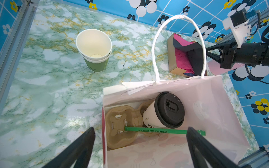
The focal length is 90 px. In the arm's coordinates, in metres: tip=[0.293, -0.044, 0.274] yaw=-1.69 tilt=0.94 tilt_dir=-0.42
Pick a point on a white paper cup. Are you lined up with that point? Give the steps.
White paper cup: at (152, 117)
Where the gripper would land, going straight down: (110, 126)
Error right in the image ≈ 0.097 m
Error up in the image ≈ 0.021 m
Image right, in the arm's axes = (cos(yaw), sin(yaw)) = (cos(-1.69), sin(-1.69)) = (-0.119, -0.993)
Image up, in the arm's axes = (-sin(yaw), cos(yaw)) = (0.993, -0.119)
Move = error right * image right + error up * image up = 0.097 * (-0.119, -0.993) + 0.021 * (0.993, -0.119) = (0.009, -0.099) m
Goal = tip + move = (0.293, -0.044) + (0.009, -0.099) = (0.302, -0.143) m
Length of the move = sqrt(0.009^2 + (-0.099)^2) = 0.099 m
Lined up (within 0.02 m)? 0.099 >= 0.02, so no
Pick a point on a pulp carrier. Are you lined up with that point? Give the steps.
Pulp carrier: at (121, 126)
Where the gripper would land, going straight down: (110, 126)
Error right in the image ≈ 0.033 m
Error up in the image ≈ -0.001 m
Image right, in the arm's axes = (cos(yaw), sin(yaw)) = (cos(-1.69), sin(-1.69)) = (-0.119, -0.993)
Image up, in the arm's axes = (-sin(yaw), cos(yaw)) = (0.993, -0.119)
Move = error right * image right + error up * image up = 0.033 * (-0.119, -0.993) + (-0.001) * (0.993, -0.119) = (-0.005, -0.033) m
Goal = tip + move = (0.293, -0.044) + (-0.005, -0.033) = (0.288, -0.077) m
Length of the move = sqrt((-0.005)^2 + (-0.033)^2) = 0.033 m
Lined up (within 0.02 m)? 0.033 >= 0.02, so no
